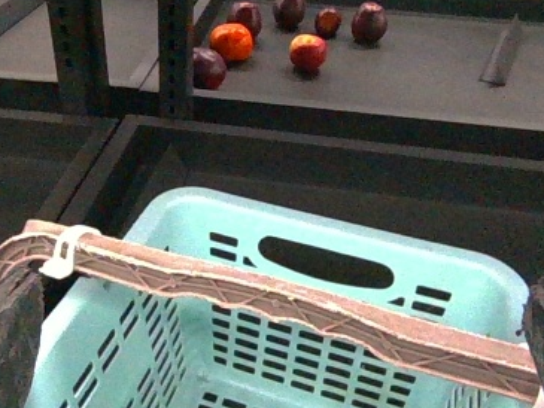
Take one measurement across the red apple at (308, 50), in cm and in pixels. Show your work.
Physical size ≈ 7.6 cm
Edge pixels: (308, 34), (308, 73)
Size in pixels = 73 - 34 = 39 px
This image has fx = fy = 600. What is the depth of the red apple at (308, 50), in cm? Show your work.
Depth = focal length · physical size / size in pixels = 600 · 7.6 / 39 = 116.9 cm
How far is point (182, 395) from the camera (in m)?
0.533
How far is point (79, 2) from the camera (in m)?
0.797
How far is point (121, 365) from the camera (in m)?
0.431
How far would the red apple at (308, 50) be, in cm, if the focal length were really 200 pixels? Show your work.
Depth = focal length · physical size / size in pixels = 200 · 7.6 / 39 = 39.0 cm
